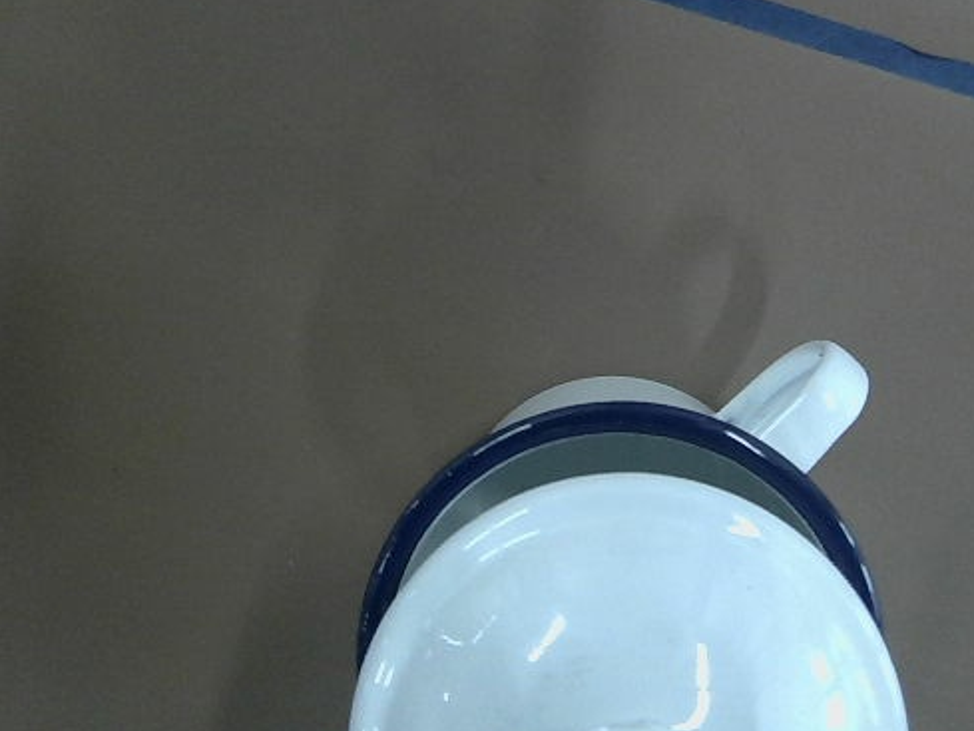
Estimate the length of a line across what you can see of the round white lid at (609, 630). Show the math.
True span ≈ 8.2 cm
Endpoints: (379, 630), (877, 630)
Span in the image = 877 − 379 = 498 px
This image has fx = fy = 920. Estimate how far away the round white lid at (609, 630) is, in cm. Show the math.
Depth = focal length × true span / span in the image = 920 × 8.2 / 498 = 15.1 cm
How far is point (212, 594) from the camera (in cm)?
28.9
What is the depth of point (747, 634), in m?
0.147
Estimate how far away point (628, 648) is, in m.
0.144
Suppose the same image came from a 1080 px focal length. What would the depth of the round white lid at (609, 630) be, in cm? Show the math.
Depth = focal length × true span / span in the image = 1080 × 8.2 / 498 = 17.8 cm
